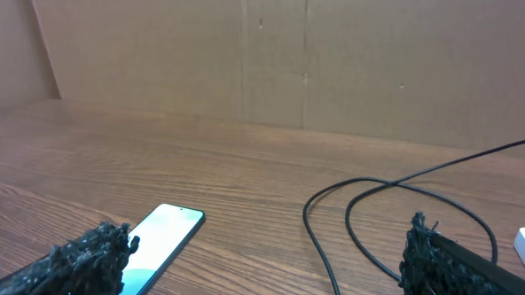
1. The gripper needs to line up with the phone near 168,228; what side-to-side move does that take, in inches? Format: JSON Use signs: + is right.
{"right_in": -5.1}
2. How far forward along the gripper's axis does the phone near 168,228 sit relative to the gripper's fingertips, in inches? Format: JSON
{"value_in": 8.2}
